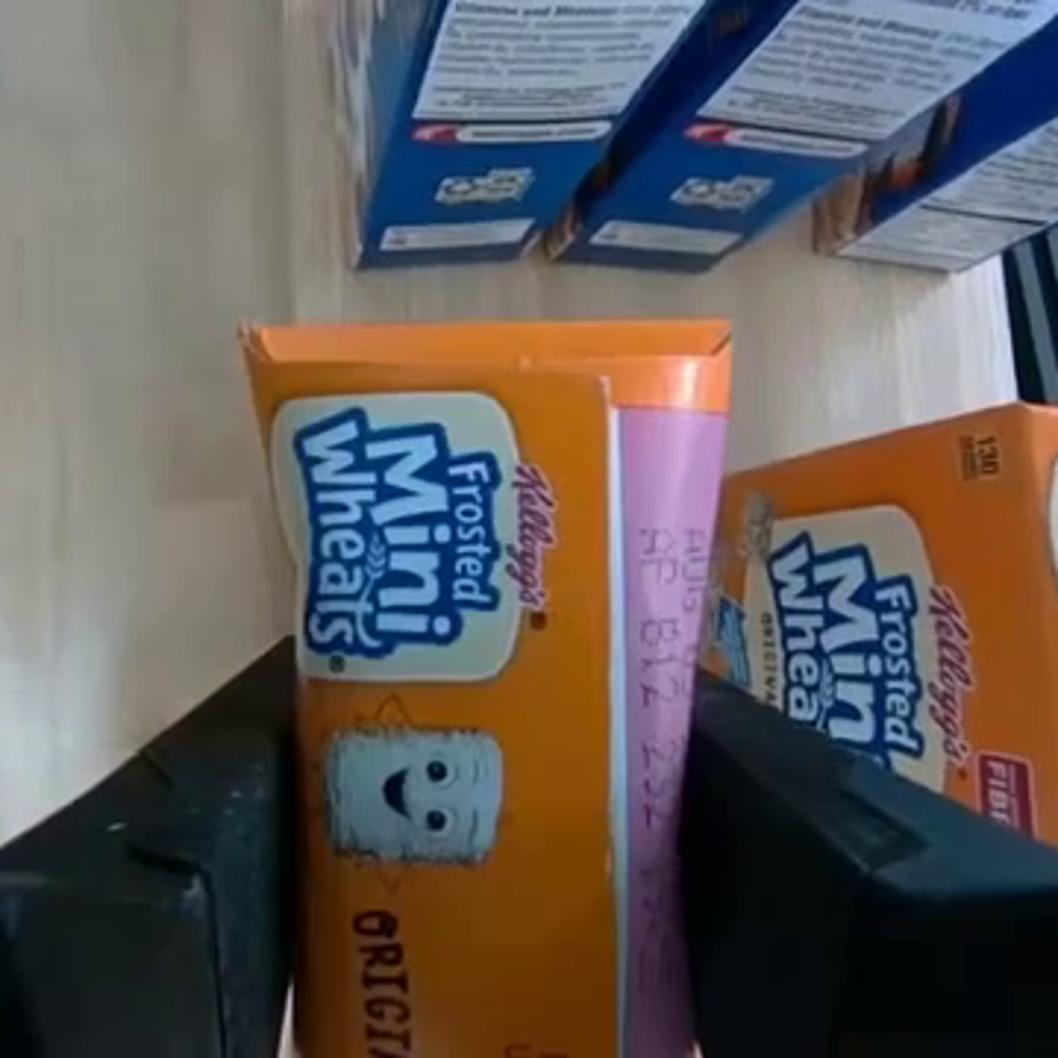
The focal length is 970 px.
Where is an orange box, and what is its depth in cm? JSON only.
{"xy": [477, 739], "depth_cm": 7.6}
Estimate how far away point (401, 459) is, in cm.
7.6
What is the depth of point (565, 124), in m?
0.165
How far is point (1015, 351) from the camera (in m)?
0.291
